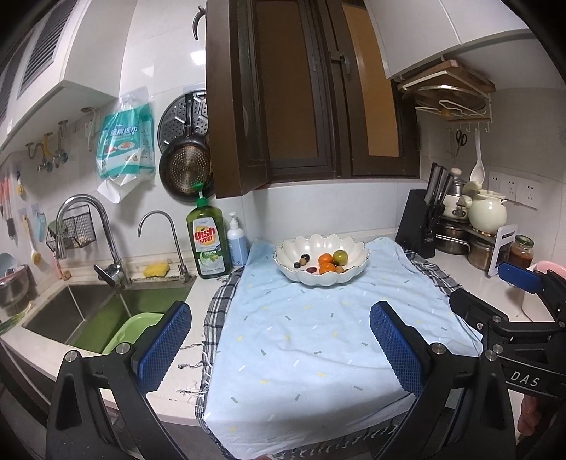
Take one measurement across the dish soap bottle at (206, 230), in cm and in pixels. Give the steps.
Physical span ≈ 10.8 cm
Endpoints: (189, 234), (224, 227)
Span in pixels = √((224 - 189)² + (234 - 227)²) = 36 px
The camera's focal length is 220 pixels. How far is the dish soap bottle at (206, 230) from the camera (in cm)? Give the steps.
Depth = focal length × physical span / span in pixels = 220 × 10.8 / 36 = 66.0 cm
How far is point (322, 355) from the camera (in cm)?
34.6
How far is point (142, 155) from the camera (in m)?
0.559
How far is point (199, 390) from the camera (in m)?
0.281
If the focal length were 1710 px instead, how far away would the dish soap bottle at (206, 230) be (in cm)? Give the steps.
Depth = focal length × physical span / span in pixels = 1710 × 10.8 / 36 = 513.0 cm
